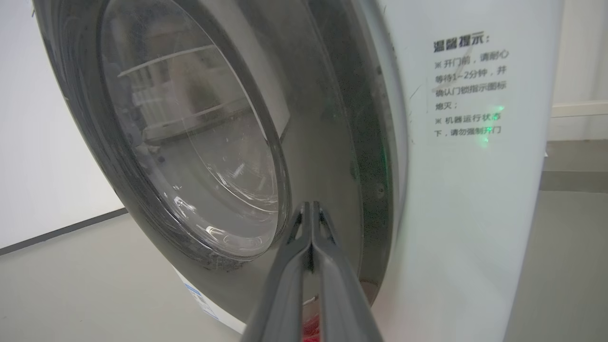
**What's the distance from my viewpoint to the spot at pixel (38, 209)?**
104.1cm.

